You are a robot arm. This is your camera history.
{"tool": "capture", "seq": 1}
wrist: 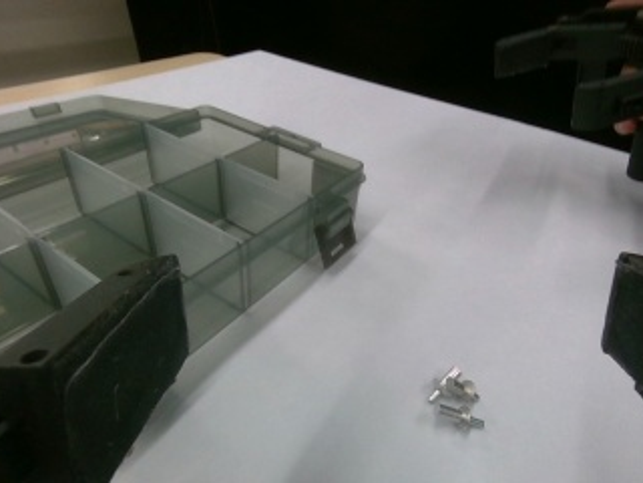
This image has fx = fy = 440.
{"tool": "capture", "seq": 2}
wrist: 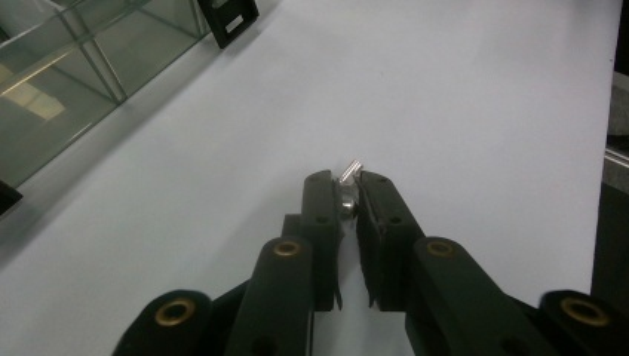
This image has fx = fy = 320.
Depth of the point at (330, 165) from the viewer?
about 4.9 in
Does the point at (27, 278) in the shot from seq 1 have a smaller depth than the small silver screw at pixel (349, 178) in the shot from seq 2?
no
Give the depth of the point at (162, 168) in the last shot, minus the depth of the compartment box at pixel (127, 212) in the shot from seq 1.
-3.5 in
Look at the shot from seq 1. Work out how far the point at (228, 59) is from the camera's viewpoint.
about 21.4 in
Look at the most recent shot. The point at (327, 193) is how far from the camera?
about 3.4 in
